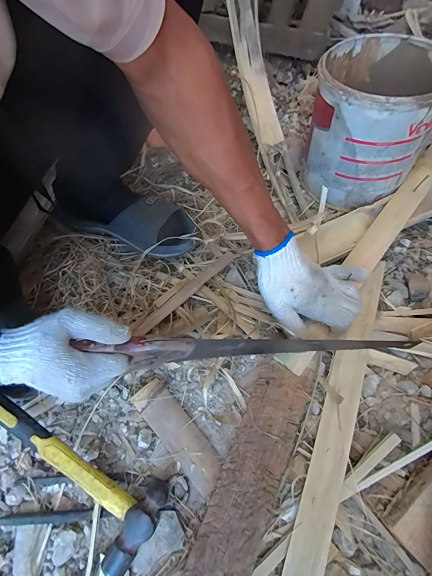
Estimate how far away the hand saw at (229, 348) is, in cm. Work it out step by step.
Edge pixels: (70, 343), (420, 343)
Actual size ≈ 41.0 cm
Apparent size = 420 - 70 = 350 px
Focal length ≈ 320 px
Distance from the camera = focal length · actual size / apparent size = 320 · 41.0 / 350 = 37.5 cm
